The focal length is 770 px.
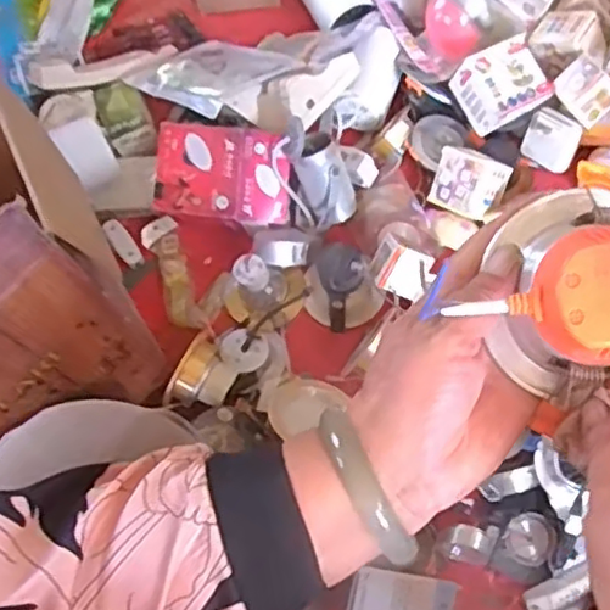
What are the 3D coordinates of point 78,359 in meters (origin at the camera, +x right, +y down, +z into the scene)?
(-0.197, 0.051, 0.704)

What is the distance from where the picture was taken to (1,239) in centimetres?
51.4

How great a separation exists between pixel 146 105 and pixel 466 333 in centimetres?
79.6

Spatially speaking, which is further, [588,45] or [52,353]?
[588,45]

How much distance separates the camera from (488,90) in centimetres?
88.1

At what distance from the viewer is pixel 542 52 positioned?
0.928m

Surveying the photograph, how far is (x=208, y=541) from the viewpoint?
0.305 metres

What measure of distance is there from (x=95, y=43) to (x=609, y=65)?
2.160 ft

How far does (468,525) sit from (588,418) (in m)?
0.493

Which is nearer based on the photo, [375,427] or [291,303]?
[375,427]

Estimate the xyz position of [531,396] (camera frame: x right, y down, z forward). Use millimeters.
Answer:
(104, 42, 340)

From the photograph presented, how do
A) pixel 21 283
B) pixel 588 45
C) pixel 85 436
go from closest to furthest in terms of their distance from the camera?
pixel 85 436 < pixel 21 283 < pixel 588 45

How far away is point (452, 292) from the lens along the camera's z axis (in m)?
0.336

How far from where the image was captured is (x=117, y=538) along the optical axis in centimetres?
31.1

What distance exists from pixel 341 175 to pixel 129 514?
25.41 inches

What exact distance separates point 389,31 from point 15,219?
2.084ft

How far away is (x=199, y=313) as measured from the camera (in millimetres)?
942

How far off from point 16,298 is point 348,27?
601 mm

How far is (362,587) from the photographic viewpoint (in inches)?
28.17

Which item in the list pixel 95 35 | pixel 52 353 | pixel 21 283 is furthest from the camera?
pixel 95 35

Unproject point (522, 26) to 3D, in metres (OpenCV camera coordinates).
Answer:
(0.269, -0.338, 0.956)

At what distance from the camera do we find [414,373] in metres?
0.310

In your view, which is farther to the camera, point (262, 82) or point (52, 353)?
point (262, 82)
